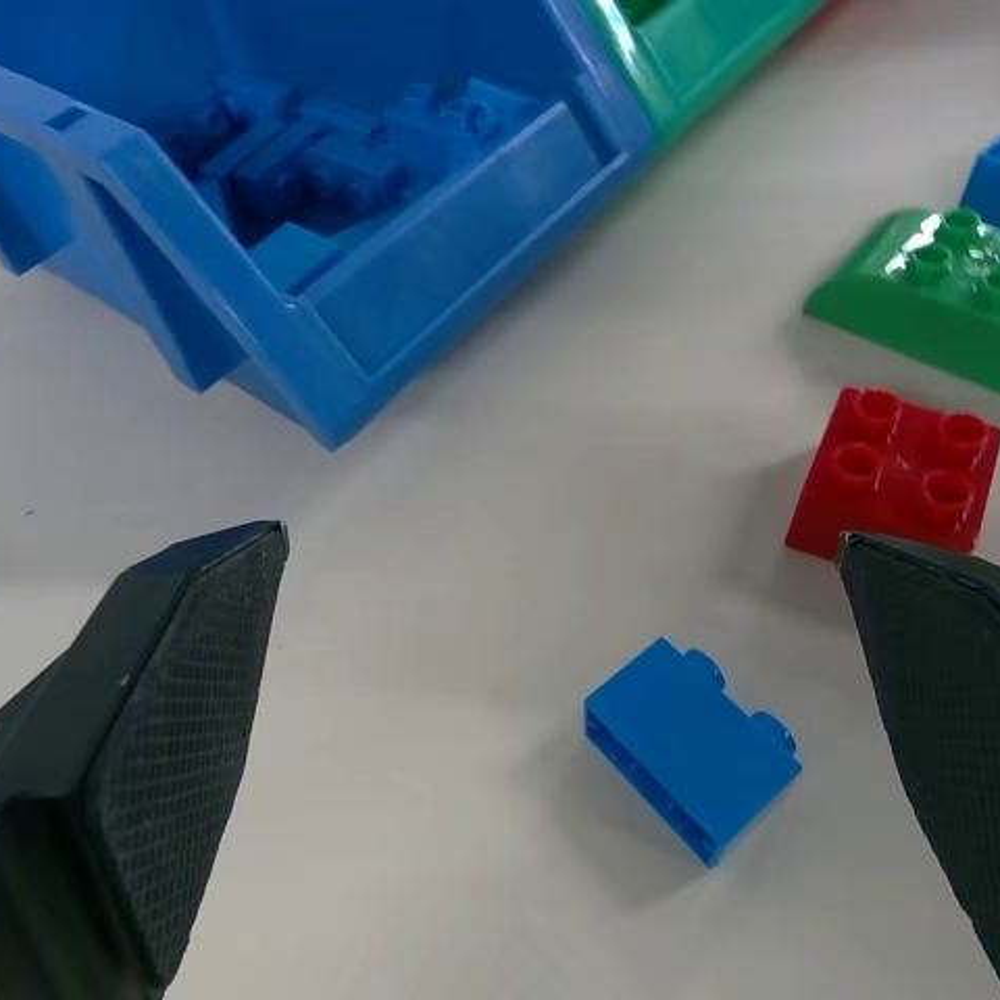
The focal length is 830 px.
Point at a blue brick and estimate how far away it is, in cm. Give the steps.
Position in the image: (692, 746)
Edge pixels: (622, 666), (761, 813)
Size in the image = √((761 − 622)² + (813 − 666)²) = 202 px
Actual size ≈ 3.1 cm
Distance = focal length × actual size / size in the image = 830 × 3.1 / 202 = 12.7 cm
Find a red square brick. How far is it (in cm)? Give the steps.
Position in the image: (898, 476)
Edge pixels: (811, 462), (983, 512)
Size in the image = √((983 − 811)² + (512 − 462)²) = 179 px
Actual size ≈ 3.2 cm
Distance = focal length × actual size / size in the image = 830 × 3.2 / 179 = 14.8 cm
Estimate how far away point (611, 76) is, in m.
0.202
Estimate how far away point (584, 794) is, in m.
0.141
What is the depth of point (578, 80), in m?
0.197
